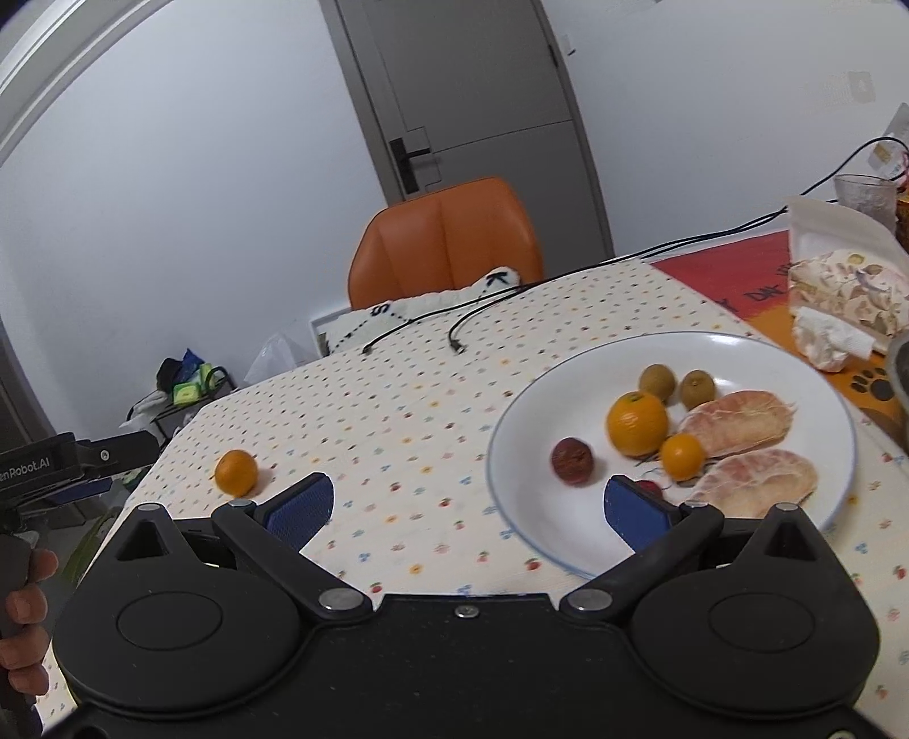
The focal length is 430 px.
Q1. Looking at this photo, what's the depth of the white plate @ (546,410) (centimetres)? Tell me briefly.
A1. 27.5 centimetres.

Q2. Determine the distance from the dark red fruit @ (572,461) to the mandarin @ (637,424). Report lengths in centimetres. Answer in a sentence.
A2. It's about 4.2 centimetres.

Q3. Edge to edge, how wide is the dark red fruit @ (572,461) (centimetres)? Answer in a sentence.
A3. I'd estimate 2.5 centimetres.

Q4. the depth at the kumquat @ (682,455) (centimetres)? Tell me briefly.
A4. Roughly 20.3 centimetres from the viewpoint.

Q5. Using depth, how far is the white plate @ (546,410) from the kumquat @ (682,455) (centimetres)? Tell me briefly.
A5. Just about 9.8 centimetres.

